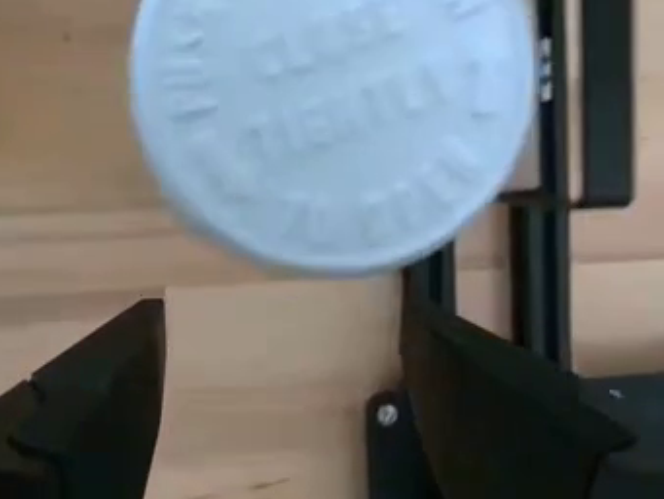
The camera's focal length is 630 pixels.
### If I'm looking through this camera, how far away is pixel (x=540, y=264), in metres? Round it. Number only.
0.31

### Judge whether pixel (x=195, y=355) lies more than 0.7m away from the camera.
no

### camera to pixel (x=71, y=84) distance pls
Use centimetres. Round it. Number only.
15

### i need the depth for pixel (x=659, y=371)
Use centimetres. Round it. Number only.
35

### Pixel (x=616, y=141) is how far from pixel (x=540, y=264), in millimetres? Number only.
176

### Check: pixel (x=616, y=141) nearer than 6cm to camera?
no

